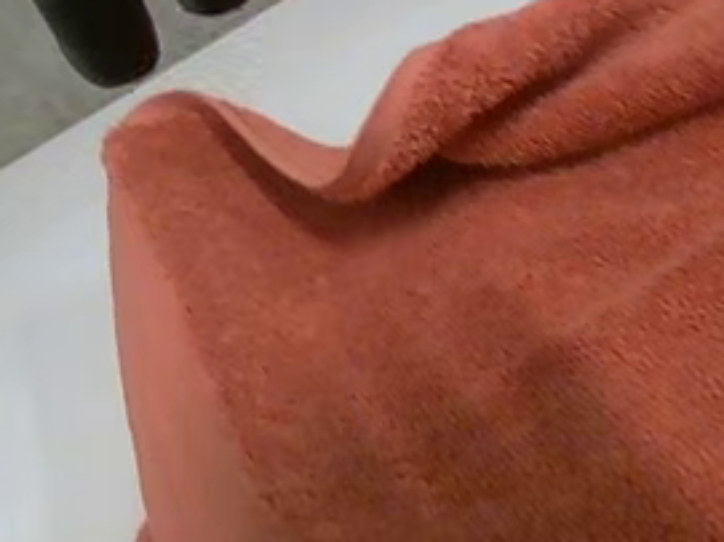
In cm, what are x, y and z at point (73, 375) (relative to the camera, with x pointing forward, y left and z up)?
(38.4, 9.9, -3.7)

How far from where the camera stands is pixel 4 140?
0.679 m

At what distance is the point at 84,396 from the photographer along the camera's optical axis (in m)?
0.366

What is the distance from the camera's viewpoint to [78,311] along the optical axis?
0.429 meters

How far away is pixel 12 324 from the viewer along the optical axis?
45.4 centimetres

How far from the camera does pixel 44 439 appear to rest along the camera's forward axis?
0.356 metres

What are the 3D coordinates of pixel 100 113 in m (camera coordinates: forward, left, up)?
(0.674, 0.156, 0.095)

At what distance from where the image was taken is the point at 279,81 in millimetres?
551

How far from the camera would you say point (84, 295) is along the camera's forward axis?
1.441ft

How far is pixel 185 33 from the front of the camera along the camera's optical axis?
2.250 feet

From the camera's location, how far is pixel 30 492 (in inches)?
13.11
